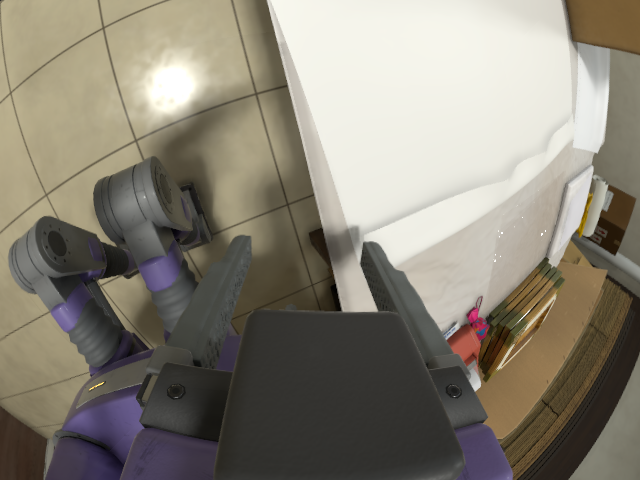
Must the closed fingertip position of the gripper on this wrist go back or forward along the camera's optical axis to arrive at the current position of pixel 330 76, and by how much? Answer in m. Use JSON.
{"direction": "back", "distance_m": 0.021}

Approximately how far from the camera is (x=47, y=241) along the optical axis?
24.4 centimetres

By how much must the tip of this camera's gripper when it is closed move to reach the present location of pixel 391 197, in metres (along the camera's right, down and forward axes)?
(0.066, -0.041, 0.042)

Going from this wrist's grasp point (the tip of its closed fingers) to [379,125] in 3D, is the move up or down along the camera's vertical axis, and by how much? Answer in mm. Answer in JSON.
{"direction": "up", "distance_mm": 88}

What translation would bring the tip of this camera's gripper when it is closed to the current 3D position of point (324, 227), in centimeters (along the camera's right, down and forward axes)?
(1.2, -1.6, 3.7)

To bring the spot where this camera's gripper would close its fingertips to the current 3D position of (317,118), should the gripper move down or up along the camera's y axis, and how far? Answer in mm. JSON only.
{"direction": "up", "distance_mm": 84}

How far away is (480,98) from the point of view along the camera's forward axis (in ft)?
0.654

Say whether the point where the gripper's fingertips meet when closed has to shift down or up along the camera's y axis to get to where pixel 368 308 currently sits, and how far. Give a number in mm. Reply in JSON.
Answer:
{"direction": "down", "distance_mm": 62}

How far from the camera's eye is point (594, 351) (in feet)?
2.390

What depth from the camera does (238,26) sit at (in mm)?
493

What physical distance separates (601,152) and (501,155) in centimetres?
295.6

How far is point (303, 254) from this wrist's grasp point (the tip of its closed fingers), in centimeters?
71.8

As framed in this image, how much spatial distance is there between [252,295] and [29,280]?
0.697 m

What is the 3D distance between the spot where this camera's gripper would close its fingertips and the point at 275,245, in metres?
0.671

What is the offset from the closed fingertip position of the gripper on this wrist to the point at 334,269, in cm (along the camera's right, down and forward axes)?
(2.1, 1.9, 6.0)

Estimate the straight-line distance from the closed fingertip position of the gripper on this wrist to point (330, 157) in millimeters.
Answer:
64

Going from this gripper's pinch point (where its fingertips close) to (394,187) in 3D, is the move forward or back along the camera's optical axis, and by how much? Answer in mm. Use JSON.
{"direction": "forward", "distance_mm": 38}

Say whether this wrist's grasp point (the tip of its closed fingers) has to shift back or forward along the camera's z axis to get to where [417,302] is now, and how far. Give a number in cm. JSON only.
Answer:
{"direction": "back", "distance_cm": 6.0}

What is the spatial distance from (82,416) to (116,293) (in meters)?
0.577

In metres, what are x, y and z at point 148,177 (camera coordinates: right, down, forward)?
(-0.204, -0.074, 0.267)
